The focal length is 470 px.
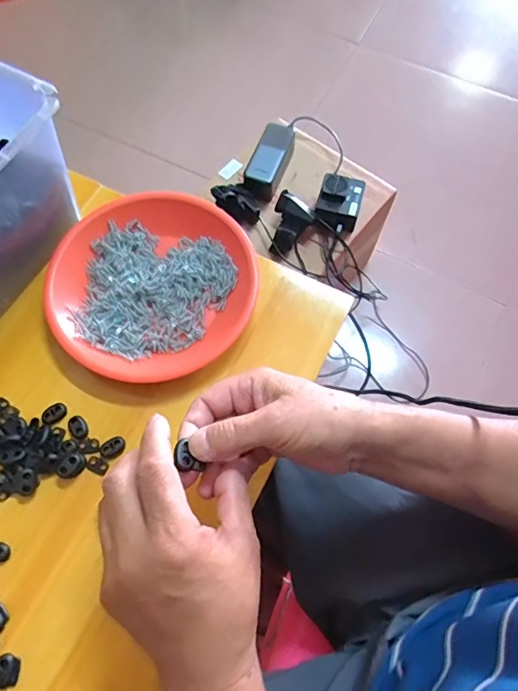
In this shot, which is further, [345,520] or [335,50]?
[335,50]

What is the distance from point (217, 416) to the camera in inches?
13.36

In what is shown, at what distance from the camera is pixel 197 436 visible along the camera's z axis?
0.312 meters

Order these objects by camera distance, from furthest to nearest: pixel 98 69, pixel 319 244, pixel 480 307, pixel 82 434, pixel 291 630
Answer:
pixel 98 69
pixel 480 307
pixel 319 244
pixel 291 630
pixel 82 434

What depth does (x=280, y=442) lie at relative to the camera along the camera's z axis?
29.9 cm

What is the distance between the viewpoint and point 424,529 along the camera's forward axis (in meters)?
0.432

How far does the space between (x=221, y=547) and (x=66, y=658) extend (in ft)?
0.605

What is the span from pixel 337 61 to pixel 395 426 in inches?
54.40

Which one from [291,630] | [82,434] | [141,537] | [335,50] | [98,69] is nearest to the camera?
[141,537]

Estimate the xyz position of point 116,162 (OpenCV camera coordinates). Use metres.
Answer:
(-0.373, -0.477, 1.232)

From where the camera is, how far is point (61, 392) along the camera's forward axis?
0.426 metres

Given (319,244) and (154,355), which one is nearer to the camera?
(154,355)

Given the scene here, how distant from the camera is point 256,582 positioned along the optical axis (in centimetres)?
27.7

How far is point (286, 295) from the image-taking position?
46.8 centimetres

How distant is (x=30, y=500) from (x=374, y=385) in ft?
2.290

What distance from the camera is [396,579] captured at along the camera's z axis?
43.8cm

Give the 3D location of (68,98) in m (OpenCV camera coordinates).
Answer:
(-0.633, -0.820, 1.567)

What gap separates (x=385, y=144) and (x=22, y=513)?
4.814 feet

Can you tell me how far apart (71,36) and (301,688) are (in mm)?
1753

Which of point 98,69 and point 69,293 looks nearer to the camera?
point 69,293

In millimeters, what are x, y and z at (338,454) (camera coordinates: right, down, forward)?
(54, 74, 318)

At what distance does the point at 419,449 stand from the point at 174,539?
17.1cm

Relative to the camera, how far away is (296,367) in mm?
471
